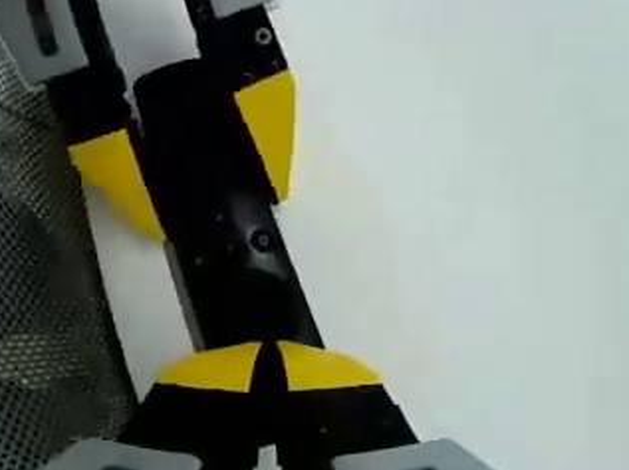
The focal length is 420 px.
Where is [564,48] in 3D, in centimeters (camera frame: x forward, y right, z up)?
(18.6, 14.4, 9.5)

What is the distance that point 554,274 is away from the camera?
0.157 metres

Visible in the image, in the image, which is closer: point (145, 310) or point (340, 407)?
point (340, 407)

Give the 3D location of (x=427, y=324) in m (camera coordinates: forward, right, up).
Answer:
(0.151, 0.042, -0.035)

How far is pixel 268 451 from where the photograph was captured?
136 mm

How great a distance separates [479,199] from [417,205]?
0.091 feet

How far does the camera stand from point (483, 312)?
15.3 centimetres

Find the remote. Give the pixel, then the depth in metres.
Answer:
[229,215], 0.137 metres

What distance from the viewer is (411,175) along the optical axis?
164mm

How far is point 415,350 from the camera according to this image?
14.8 cm

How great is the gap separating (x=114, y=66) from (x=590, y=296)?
0.680 ft

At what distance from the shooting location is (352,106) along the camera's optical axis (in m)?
0.170

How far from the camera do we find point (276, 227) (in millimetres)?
144

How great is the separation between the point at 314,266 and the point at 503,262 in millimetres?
76

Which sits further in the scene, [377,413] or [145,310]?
[145,310]

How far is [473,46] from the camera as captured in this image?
18.2cm

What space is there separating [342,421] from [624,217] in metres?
0.175

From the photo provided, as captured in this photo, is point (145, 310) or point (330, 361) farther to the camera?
point (145, 310)
